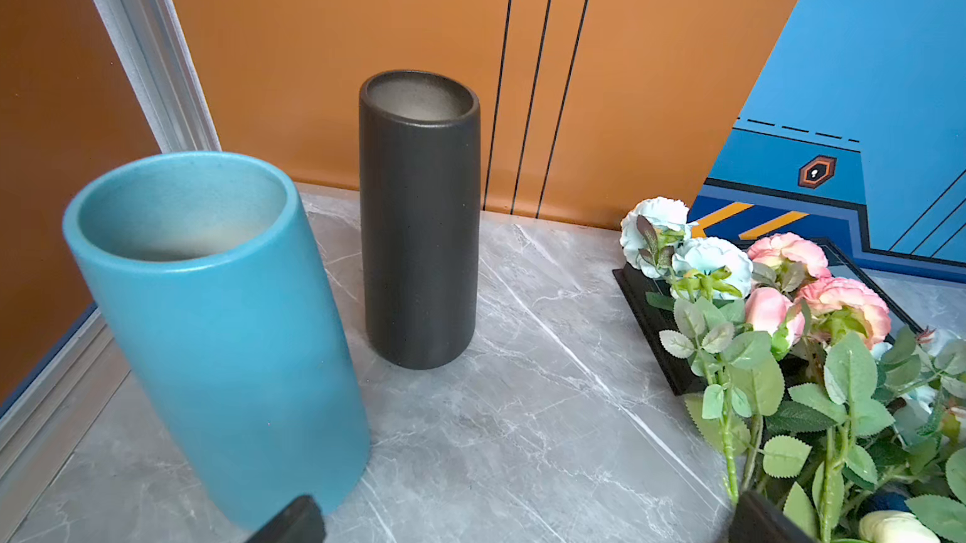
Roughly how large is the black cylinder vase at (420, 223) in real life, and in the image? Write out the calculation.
Physical span ≈ 21.7 cm
Endpoints: (419, 70), (422, 370)
Span in pixels = √((422 - 419)² + (370 - 70)²) = 300 px
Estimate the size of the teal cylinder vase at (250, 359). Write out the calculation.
Physical span ≈ 21.1 cm
Endpoints: (153, 157), (324, 511)
Span in pixels = √((324 - 153)² + (511 - 157)²) = 393 px
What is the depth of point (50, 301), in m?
0.352
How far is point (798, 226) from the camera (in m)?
0.596
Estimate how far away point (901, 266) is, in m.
0.648
